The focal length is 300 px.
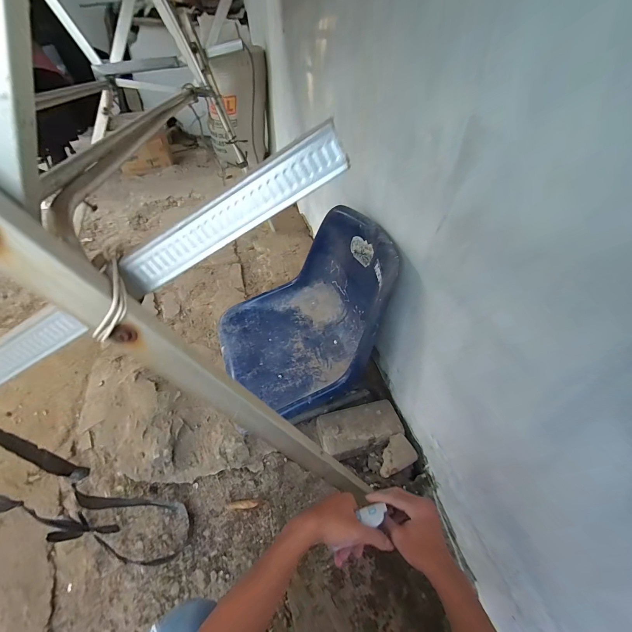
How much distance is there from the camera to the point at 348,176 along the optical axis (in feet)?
2.917

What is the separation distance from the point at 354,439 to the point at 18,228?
2.379 feet

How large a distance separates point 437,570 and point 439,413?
30.8 cm

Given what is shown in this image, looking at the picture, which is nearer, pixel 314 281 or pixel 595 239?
pixel 595 239

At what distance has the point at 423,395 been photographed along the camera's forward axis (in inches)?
27.64

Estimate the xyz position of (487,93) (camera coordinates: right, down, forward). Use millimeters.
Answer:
(229, -298, 396)

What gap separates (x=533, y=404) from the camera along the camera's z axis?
0.403 metres

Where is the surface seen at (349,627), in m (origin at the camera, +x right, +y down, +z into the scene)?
(0.069, 0.631, 0.599)

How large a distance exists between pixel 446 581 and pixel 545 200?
1.579ft

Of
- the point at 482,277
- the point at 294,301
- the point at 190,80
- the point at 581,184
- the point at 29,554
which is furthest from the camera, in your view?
the point at 190,80

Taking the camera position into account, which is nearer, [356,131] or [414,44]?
[414,44]

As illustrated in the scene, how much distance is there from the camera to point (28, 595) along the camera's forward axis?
60.4 cm

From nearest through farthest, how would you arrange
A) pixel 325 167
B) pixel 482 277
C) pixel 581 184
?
pixel 325 167 < pixel 581 184 < pixel 482 277

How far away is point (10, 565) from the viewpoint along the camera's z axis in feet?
2.056

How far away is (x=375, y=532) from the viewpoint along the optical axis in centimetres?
41.9

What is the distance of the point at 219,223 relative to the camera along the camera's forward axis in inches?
8.95

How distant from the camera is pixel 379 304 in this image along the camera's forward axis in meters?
0.629

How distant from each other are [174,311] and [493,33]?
1.125 metres

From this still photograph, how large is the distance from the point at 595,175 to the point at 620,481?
337 millimetres

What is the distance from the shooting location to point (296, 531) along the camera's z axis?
0.398m

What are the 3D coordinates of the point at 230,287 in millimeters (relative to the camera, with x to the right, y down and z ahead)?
(-350, -115, 1215)

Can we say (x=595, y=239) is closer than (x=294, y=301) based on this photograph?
Yes

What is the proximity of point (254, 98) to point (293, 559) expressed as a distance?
2.313 meters
